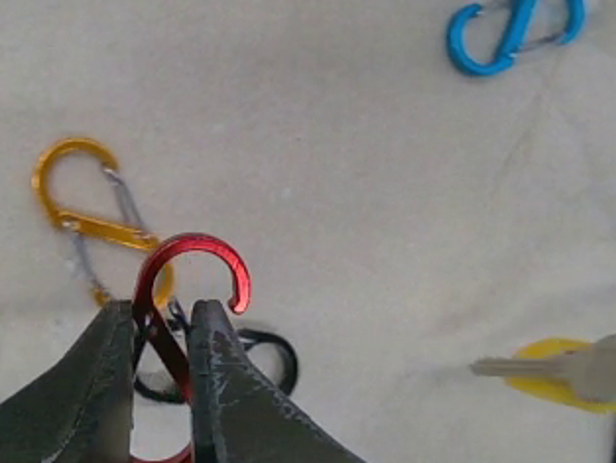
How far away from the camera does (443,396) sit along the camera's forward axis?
0.250 m

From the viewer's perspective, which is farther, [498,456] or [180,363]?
[498,456]

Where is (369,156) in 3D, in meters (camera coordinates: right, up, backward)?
(0.017, 0.022, -0.231)

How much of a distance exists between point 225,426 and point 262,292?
0.439 ft

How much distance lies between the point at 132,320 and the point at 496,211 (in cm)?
15.4

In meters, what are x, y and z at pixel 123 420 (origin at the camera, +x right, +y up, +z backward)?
(-0.021, -0.021, -0.086)

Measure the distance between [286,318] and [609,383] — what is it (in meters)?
0.084

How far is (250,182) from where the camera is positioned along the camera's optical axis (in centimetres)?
21.5

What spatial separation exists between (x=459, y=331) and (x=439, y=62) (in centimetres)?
8.4

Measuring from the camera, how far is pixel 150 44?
0.652 ft

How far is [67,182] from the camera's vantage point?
7.57 inches

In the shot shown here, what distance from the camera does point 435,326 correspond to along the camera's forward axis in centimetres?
24.6

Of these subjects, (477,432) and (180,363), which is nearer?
(180,363)

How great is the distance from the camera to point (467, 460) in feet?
0.843

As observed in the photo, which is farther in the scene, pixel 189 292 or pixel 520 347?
pixel 520 347

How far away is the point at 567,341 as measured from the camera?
0.854ft

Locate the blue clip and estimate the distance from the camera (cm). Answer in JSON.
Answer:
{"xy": [514, 24], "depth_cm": 24.3}

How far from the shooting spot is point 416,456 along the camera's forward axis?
248 millimetres
